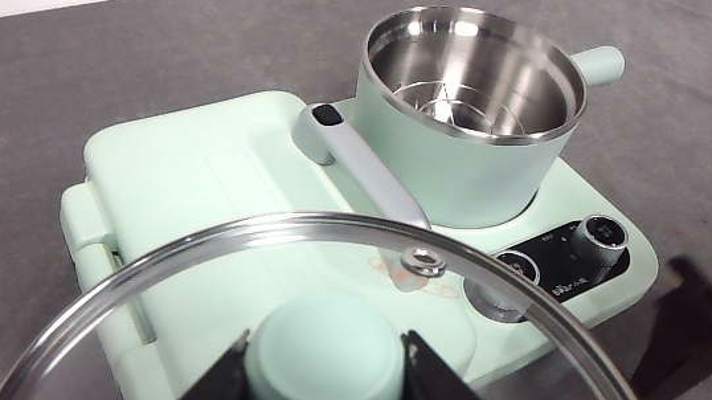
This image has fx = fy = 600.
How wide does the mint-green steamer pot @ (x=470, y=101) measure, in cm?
14.0 centimeters
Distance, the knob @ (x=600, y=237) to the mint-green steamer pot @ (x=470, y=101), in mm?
146 millimeters
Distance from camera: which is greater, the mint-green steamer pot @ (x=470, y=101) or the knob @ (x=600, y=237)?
The mint-green steamer pot
